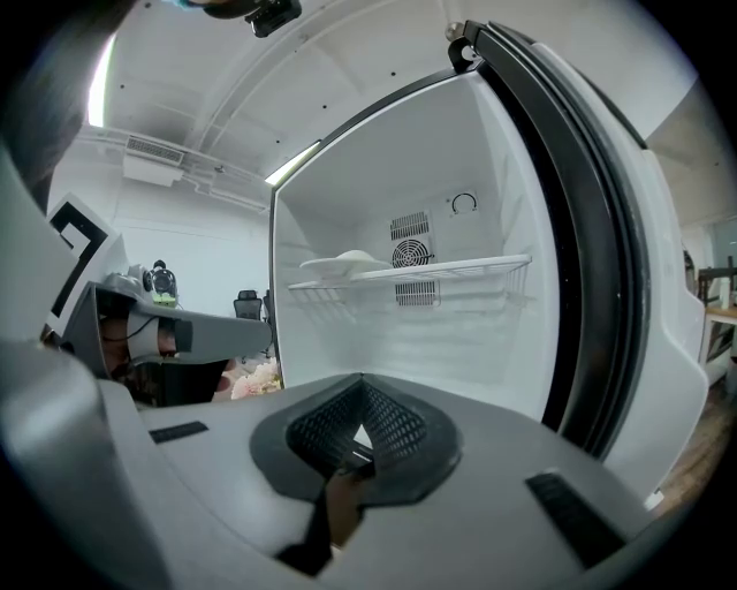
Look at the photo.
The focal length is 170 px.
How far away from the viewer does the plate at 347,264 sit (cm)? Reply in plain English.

In camera coordinates, the plate at 347,264 has a depth of 20 centimetres.

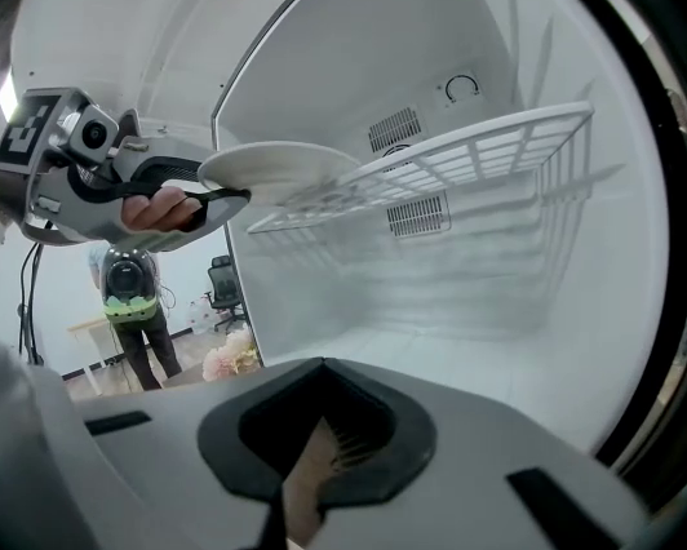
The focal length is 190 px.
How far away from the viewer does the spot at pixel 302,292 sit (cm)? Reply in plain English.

In camera coordinates, the spot at pixel 302,292 has a depth of 34 centimetres.

